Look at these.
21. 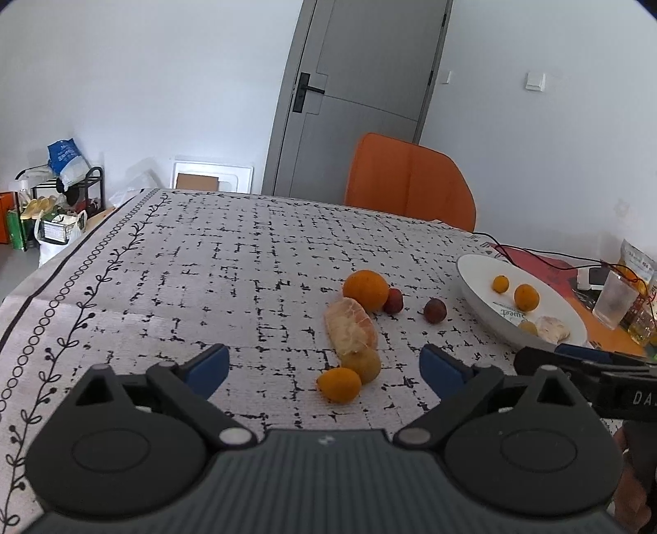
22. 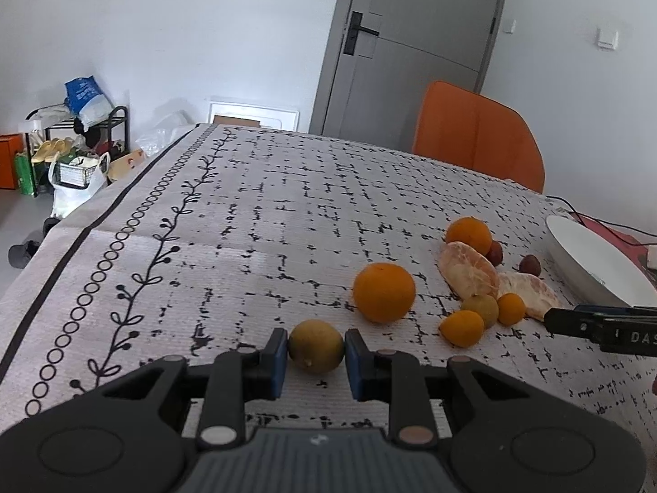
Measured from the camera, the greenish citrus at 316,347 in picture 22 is 14 cm away.
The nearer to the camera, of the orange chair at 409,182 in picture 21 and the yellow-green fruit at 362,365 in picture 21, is the yellow-green fruit.
